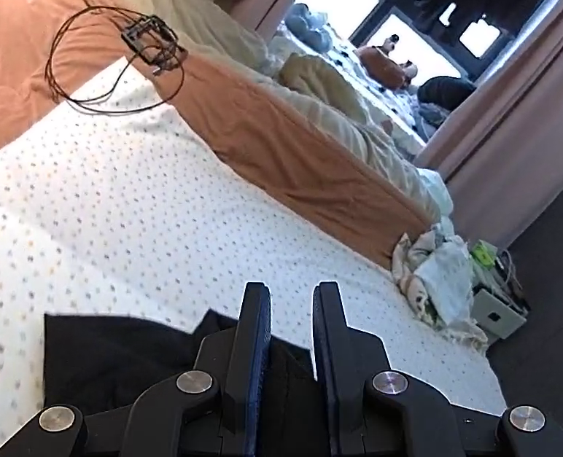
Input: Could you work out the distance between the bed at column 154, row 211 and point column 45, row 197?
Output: 20.1 centimeters.
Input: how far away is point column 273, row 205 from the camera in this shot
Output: 100.4 centimeters.
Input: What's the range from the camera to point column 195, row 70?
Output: 96.9 centimeters.
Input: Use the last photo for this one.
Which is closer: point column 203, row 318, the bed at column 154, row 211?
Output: Point column 203, row 318.
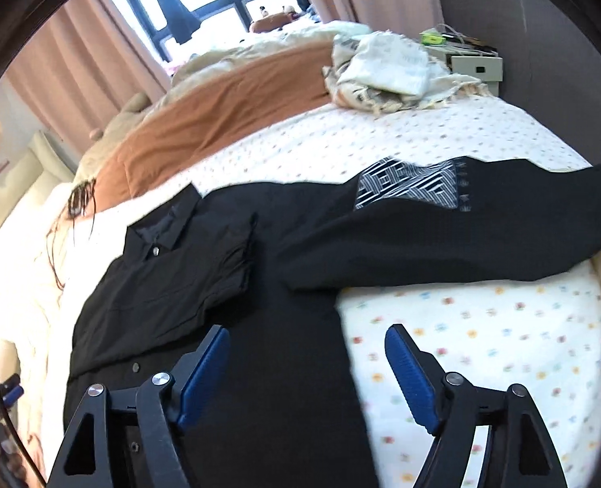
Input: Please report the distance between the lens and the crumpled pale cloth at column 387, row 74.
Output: 39.3 centimeters.
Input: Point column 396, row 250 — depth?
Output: 20.0 centimeters.
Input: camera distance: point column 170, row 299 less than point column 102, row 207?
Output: Yes.
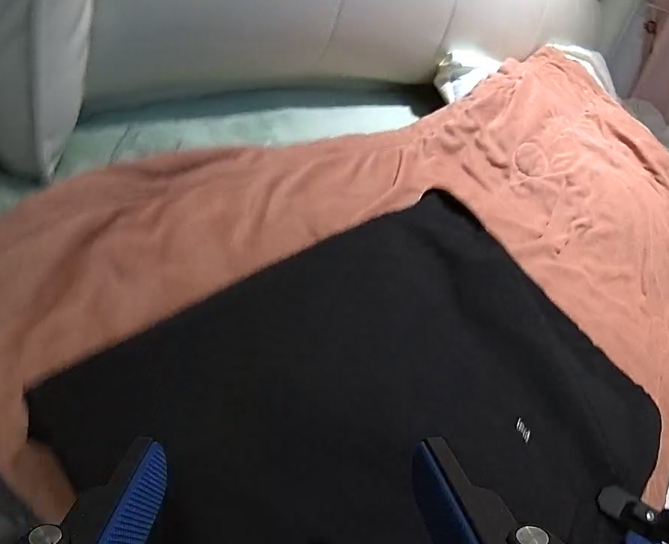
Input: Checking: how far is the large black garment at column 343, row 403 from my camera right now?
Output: 18.4 centimeters.
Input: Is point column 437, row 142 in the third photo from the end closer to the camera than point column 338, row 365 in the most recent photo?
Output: No.
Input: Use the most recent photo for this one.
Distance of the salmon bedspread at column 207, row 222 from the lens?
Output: 29.6 centimeters.
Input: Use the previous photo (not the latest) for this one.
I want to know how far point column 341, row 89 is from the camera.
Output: 41.4 centimeters.
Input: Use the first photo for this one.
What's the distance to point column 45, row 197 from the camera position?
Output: 56.1 centimeters.
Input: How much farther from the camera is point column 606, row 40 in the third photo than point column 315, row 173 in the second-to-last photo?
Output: 86.7 centimeters.
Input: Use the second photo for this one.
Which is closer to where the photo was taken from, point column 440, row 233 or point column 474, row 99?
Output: Point column 440, row 233.
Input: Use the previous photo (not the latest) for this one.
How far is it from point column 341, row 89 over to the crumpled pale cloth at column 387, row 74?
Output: 10.4 centimeters.
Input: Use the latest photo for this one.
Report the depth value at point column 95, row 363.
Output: 15.8 centimeters.
